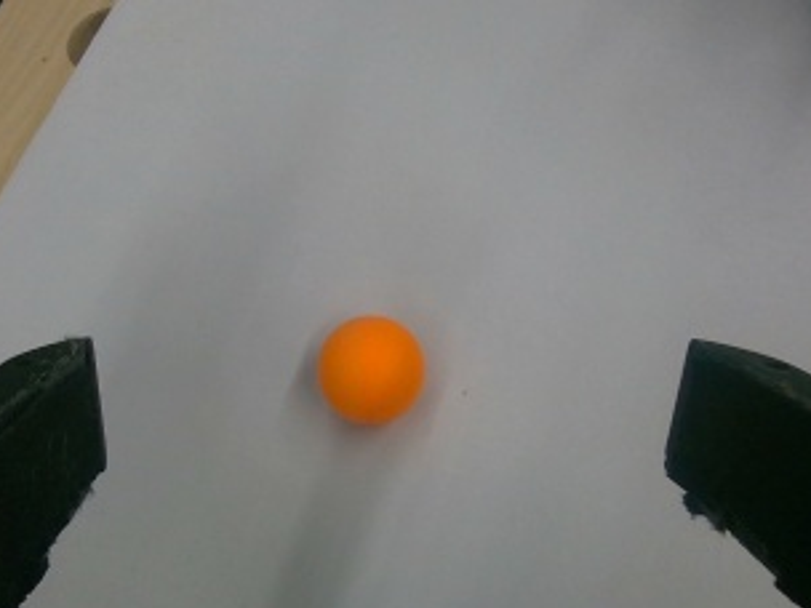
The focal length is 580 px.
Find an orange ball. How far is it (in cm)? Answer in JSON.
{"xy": [369, 361], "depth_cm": 20.8}
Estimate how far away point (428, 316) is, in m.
0.252
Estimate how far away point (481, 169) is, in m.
0.272
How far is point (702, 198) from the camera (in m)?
0.251
